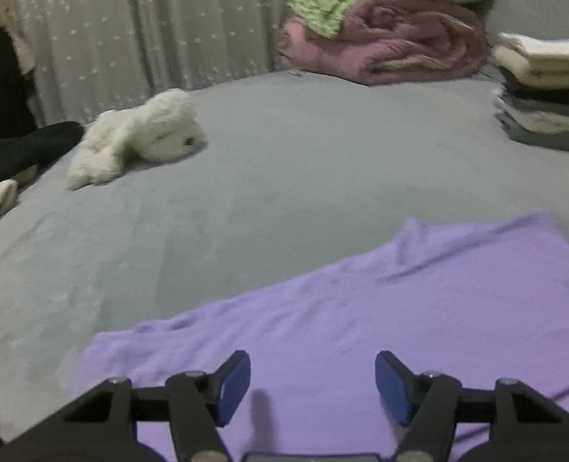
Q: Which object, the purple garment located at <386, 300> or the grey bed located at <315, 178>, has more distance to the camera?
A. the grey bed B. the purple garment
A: A. the grey bed
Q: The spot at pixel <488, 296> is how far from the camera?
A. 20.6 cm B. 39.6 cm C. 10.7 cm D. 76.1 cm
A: A. 20.6 cm
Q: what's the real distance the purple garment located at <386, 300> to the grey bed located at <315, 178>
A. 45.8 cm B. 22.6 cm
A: B. 22.6 cm
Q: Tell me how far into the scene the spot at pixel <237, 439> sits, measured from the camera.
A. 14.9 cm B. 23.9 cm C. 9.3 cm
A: A. 14.9 cm
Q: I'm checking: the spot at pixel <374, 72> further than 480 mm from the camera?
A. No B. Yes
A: B. Yes
